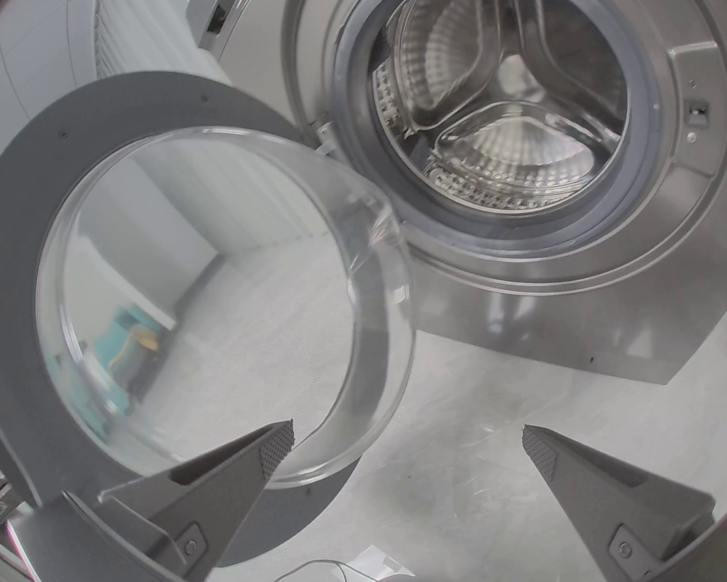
Q: Locate the drum with one point.
A: <504, 120>
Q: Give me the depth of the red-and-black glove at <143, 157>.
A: I can't find the red-and-black glove in this picture.
Q: Camera distance of the spot at <467, 152>?
A: 46.2 cm.
Q: Tell me which of the spot at <534, 479> and the spot at <290, 227> sits nearer to the lens.
A: The spot at <534, 479>.
